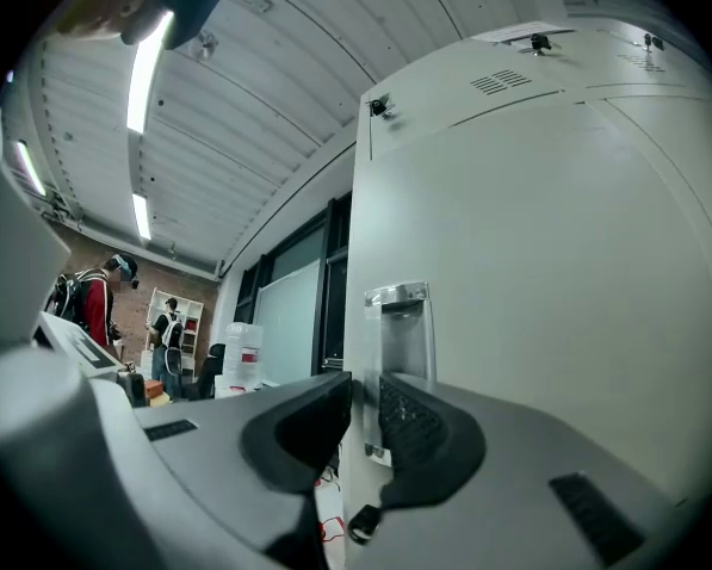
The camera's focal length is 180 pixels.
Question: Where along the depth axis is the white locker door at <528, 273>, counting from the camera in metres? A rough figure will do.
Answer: roughly 0.1 meters

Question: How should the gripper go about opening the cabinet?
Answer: Grip the metal handle firmly and pull gently, checking first that the door isn't locked.

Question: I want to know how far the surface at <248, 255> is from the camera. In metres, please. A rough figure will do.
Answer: roughly 2.9 meters

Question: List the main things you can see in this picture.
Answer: A pale metal cabinet with a handle, black gripper fingers, two people wearing backpacks, a shelf, stacked clear containers, windows and ceiling lights.

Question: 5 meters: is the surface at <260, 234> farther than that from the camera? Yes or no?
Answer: no

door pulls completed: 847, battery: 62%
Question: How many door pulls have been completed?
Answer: 847 door pulls

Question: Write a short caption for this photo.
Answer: Gripper at a metal cabinet handle

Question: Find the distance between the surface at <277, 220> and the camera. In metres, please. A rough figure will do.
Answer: roughly 2.0 meters

